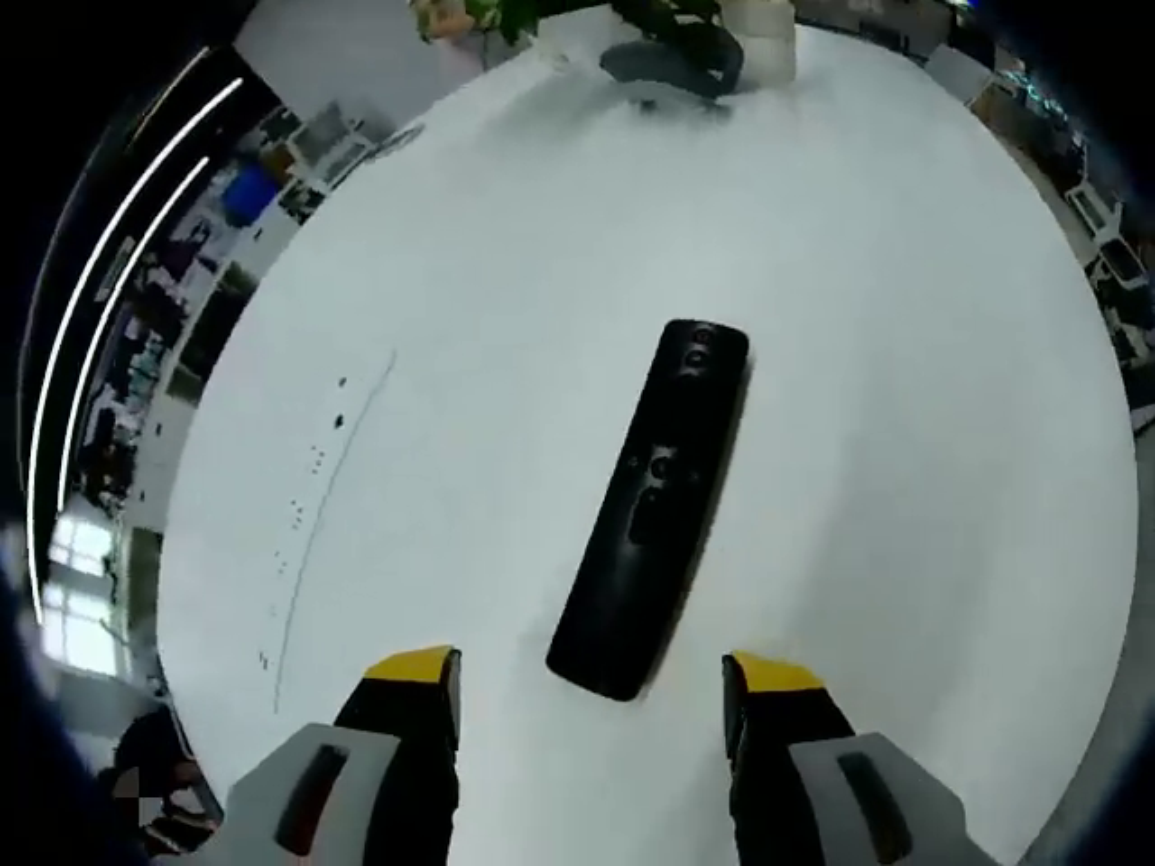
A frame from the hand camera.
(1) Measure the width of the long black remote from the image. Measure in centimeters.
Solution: about 3.9 cm
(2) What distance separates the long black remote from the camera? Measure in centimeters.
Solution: about 13.3 cm
